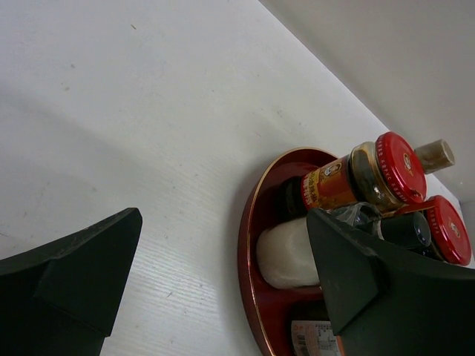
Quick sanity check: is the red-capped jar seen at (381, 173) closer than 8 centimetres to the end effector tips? no
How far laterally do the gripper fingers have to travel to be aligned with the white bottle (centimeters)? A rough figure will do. right: 5 centimetres
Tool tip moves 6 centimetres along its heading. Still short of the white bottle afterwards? no
